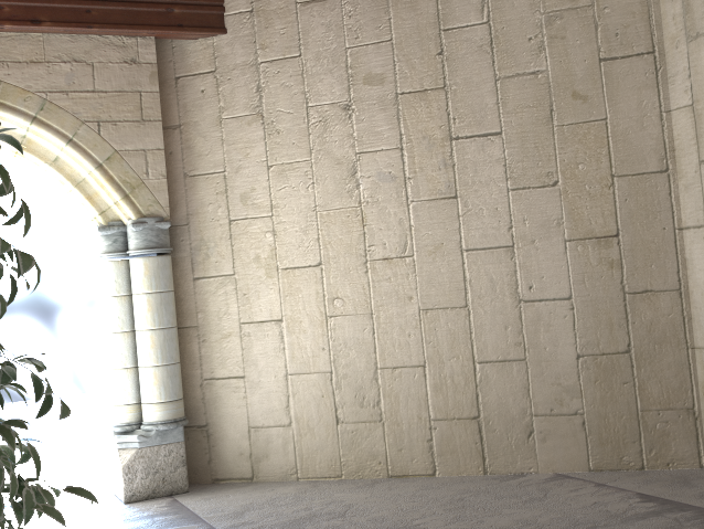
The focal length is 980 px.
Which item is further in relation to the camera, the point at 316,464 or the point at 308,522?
the point at 316,464

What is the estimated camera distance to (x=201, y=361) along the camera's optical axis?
21.6 ft

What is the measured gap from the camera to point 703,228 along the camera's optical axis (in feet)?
17.2

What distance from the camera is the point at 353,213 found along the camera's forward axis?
20.2 feet

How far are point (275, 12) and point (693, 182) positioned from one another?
2864mm

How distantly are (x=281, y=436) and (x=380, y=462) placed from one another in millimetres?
685

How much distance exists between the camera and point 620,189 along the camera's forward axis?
5537 millimetres

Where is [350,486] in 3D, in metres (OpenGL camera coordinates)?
(-0.01, -1.35, -5.97)

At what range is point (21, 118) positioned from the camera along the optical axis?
6.12 meters

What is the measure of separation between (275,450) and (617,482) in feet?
7.35

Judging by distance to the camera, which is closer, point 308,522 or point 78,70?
point 308,522

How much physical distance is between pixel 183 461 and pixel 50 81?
8.24 feet

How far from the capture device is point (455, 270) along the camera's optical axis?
19.4 feet

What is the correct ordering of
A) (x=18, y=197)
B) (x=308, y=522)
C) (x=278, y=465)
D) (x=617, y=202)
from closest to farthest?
1. (x=308, y=522)
2. (x=617, y=202)
3. (x=278, y=465)
4. (x=18, y=197)

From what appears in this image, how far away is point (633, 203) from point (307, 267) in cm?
209

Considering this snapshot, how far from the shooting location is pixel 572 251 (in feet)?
18.5

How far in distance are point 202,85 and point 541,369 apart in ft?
9.51

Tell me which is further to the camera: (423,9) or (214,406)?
(214,406)

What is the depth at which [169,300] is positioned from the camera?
638cm

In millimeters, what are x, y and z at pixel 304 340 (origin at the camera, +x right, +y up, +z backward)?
(-303, -487, -6306)

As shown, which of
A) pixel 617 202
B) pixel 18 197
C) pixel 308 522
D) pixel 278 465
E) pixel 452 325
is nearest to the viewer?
pixel 308 522

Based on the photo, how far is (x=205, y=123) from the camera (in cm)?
656

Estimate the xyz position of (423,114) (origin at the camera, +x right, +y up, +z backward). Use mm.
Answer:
(438, 923, -5987)
